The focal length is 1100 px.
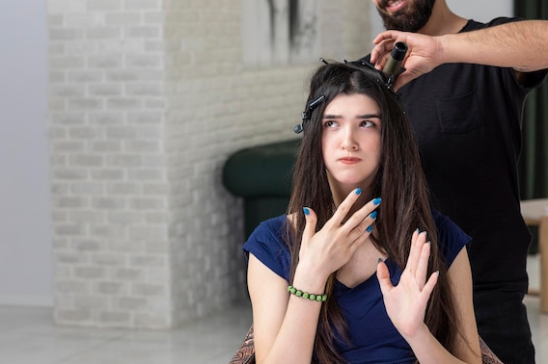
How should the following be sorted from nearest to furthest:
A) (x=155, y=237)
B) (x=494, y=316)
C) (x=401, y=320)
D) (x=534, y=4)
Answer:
(x=401, y=320), (x=494, y=316), (x=155, y=237), (x=534, y=4)

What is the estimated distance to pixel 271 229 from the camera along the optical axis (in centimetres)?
231

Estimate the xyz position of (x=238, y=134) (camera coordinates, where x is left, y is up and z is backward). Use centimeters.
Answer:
(20, 27, -622)

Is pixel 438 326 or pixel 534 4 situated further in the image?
pixel 534 4

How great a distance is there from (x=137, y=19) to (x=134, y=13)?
0.11ft

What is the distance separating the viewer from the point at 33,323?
5874 millimetres

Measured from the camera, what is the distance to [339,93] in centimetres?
228

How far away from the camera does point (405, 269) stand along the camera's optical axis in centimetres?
204

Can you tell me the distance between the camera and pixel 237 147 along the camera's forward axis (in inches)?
245

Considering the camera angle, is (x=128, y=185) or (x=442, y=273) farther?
(x=128, y=185)

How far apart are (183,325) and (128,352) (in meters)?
0.61

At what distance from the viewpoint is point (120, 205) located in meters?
5.63

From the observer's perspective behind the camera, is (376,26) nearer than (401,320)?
No

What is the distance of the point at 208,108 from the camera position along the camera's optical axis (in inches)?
232

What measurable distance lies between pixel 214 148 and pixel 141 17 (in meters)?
0.87

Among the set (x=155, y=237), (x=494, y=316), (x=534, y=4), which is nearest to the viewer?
(x=494, y=316)

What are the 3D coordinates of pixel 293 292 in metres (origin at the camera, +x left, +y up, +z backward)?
(-0.04, -0.21, -2.10)

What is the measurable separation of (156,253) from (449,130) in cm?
319

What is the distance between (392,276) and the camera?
222cm

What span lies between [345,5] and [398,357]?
18.8ft

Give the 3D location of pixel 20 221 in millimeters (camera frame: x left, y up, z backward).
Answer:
(1440, -222, -6278)

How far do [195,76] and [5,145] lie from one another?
127 cm

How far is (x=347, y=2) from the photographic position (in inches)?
304
